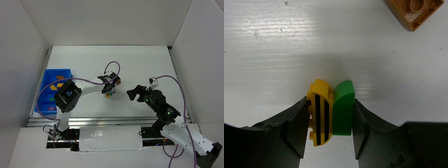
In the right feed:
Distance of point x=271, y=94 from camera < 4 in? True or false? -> false
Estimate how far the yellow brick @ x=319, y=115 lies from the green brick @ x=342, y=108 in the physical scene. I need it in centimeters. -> about 2.3 cm
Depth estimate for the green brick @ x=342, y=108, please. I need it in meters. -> about 0.125 m
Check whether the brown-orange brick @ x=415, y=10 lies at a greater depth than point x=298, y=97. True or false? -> false
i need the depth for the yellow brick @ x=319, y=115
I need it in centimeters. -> about 12.9 cm
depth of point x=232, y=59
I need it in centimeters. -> about 13.4 cm
